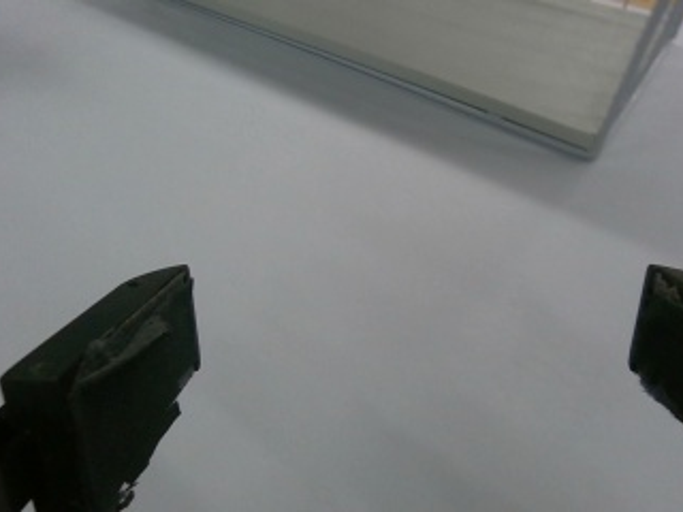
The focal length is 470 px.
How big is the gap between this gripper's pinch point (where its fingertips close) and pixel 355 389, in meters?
0.078

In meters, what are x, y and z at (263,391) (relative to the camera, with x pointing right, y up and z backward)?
(-0.029, -0.051, -0.177)

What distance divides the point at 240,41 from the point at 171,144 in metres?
0.117

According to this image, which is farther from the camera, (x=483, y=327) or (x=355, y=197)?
(x=355, y=197)

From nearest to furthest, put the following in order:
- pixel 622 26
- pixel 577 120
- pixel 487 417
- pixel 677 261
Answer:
pixel 487 417
pixel 677 261
pixel 577 120
pixel 622 26

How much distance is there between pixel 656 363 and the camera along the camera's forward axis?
0.262 feet

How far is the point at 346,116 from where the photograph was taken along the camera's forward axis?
0.916ft

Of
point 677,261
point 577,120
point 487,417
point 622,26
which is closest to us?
point 487,417

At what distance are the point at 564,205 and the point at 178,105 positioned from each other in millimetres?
235

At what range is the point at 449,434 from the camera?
6.36 inches

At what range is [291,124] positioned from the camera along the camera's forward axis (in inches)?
10.92

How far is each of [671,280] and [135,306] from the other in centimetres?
9.0

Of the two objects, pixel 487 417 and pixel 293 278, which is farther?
pixel 293 278

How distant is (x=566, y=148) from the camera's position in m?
0.245

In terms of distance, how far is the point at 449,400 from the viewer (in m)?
0.169

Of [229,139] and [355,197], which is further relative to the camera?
[229,139]

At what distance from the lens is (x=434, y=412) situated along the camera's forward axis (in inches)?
6.55

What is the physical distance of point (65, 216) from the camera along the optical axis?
242 mm

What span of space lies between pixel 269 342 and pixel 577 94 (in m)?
0.218

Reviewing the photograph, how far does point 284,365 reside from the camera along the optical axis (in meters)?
0.183

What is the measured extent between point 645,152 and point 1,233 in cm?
33.6

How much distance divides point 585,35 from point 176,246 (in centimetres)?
28.9

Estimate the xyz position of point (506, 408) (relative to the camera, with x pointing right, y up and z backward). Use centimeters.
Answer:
(6.0, -5.6, -16.5)

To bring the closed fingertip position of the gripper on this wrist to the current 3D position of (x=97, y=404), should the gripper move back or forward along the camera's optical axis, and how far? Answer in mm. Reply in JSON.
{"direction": "back", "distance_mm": 49}

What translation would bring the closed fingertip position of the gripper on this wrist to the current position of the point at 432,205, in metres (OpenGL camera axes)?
(0.029, 0.032, -0.118)

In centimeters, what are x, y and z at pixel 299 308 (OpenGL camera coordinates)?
(-1.7, -2.2, -19.9)

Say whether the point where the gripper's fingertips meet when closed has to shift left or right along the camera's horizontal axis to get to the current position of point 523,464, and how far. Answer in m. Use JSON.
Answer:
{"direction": "right", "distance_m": 0.046}
